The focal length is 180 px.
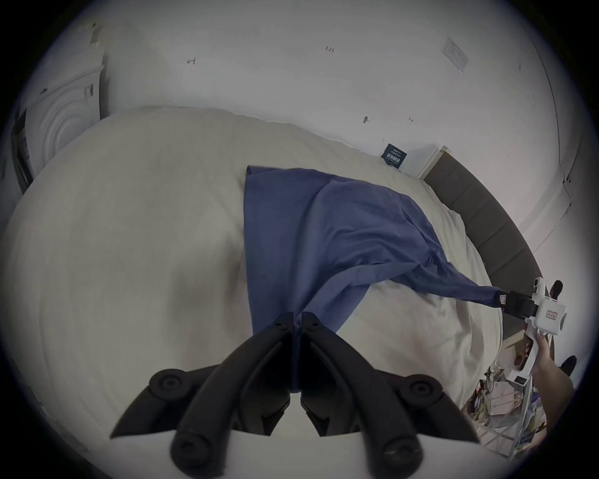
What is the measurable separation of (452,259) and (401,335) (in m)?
0.44

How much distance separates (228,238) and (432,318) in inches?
17.23

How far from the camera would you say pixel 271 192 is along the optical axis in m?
0.32

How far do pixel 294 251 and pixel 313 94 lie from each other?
2.849 ft

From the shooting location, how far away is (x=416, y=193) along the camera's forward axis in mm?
743

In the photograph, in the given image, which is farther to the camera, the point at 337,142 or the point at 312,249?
the point at 337,142

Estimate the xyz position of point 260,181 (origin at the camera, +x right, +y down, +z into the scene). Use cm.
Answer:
(-7.7, -11.7, 33.3)

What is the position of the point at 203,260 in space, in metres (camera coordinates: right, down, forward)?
(-0.129, 0.028, 0.213)

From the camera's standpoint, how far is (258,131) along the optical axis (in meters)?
0.56

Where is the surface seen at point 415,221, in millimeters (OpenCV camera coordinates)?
(335, -55, 443)

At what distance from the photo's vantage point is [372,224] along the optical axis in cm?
34.0

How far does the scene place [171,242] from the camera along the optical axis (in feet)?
0.68

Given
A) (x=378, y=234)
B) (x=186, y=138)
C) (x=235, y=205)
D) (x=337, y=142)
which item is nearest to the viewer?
(x=235, y=205)

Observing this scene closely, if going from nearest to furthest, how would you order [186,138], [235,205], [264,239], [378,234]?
1. [264,239]
2. [235,205]
3. [378,234]
4. [186,138]

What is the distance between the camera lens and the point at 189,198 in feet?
0.87

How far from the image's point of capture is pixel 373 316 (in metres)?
0.25

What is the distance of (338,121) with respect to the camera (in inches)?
31.84

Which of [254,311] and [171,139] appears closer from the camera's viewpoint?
[254,311]

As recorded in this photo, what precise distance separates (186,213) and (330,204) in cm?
25.8

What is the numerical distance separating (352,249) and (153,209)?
0.34m

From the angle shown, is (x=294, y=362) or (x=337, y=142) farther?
(x=337, y=142)

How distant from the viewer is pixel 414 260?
34.1 centimetres

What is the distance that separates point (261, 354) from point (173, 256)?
0.20m
